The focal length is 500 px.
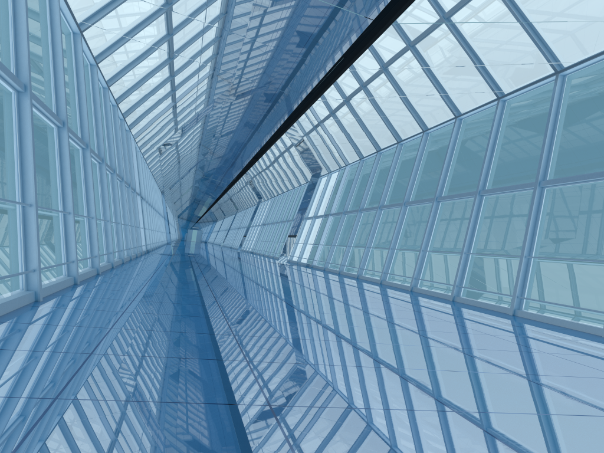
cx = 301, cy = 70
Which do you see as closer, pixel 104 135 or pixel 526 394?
pixel 526 394

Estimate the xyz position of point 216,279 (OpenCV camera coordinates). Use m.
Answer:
(-1.73, 4.24, 10.16)

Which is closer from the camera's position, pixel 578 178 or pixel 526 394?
pixel 526 394

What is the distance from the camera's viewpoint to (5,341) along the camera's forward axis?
3.32 m

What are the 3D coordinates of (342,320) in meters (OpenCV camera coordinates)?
(0.47, 2.90, 5.80)

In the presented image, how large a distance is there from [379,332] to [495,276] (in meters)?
34.6

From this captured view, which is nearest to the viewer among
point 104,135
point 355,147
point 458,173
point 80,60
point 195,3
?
point 195,3

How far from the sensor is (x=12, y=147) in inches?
889

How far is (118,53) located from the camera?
10743mm

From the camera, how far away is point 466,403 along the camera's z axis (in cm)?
286

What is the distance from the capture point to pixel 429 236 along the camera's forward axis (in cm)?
1249

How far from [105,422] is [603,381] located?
142 inches

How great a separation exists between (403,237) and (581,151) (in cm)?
2067

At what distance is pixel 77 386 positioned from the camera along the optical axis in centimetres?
252

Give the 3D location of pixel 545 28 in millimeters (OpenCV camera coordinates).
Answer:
(3524, -619, 7216)

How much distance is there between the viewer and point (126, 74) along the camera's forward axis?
1207 cm

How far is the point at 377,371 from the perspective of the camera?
342 cm

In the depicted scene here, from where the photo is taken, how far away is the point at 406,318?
657 cm

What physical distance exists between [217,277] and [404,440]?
30.2 ft

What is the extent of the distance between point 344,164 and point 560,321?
49.3ft

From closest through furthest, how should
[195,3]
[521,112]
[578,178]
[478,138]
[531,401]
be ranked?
[531,401] → [195,3] → [578,178] → [478,138] → [521,112]

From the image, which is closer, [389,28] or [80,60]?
[389,28]

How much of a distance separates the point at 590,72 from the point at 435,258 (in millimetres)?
25864
